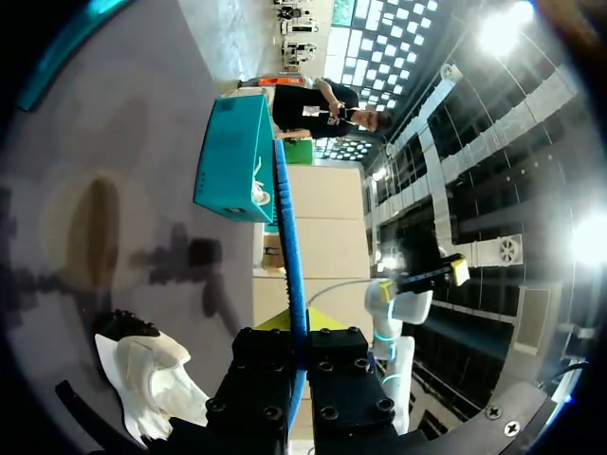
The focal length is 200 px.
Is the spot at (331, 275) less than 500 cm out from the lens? Yes.
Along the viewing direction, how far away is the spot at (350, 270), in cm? Approx. 235.9 cm.
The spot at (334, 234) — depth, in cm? Approx. 252.4 cm.
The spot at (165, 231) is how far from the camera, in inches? Approx. 11.8 in.
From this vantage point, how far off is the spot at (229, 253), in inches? Approx. 26.1 in.
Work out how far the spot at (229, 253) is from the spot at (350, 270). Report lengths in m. Approx. 1.934 m.
